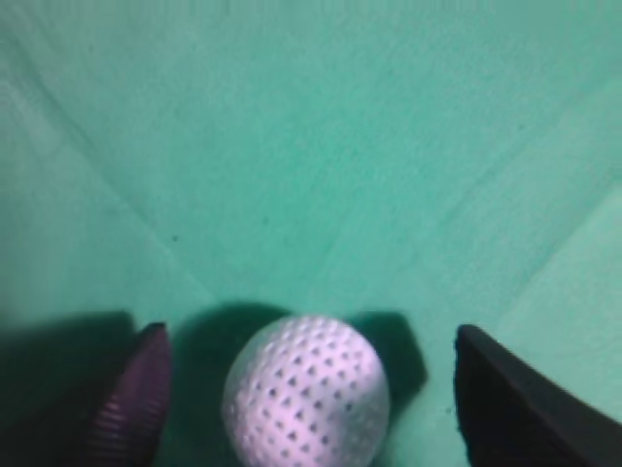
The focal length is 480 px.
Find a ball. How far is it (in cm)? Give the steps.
Location: (306, 394)
Endpoints: (224, 391), (388, 391)
Apparent size = 388 − 224 = 164 px
Real size ≈ 4.1 cm
Depth = focal length × real size / apparent size = 480 × 4.1 / 164 = 12.0 cm
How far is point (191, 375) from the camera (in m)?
0.105
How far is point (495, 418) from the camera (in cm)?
7.7
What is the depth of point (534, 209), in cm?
15.8
